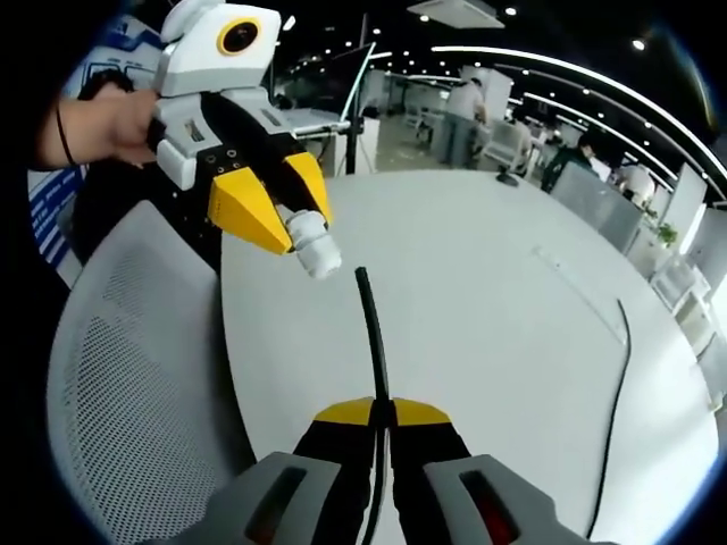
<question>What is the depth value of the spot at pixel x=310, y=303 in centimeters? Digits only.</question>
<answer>29.1</answer>
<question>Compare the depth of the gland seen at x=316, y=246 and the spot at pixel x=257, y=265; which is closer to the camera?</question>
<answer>gland seen at x=316, y=246</answer>
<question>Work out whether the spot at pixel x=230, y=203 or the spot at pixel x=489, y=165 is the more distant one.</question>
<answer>spot at pixel x=489, y=165</answer>
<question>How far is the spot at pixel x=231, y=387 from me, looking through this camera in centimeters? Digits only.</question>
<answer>21.4</answer>
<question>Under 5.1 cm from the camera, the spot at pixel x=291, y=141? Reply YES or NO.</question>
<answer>NO.</answer>
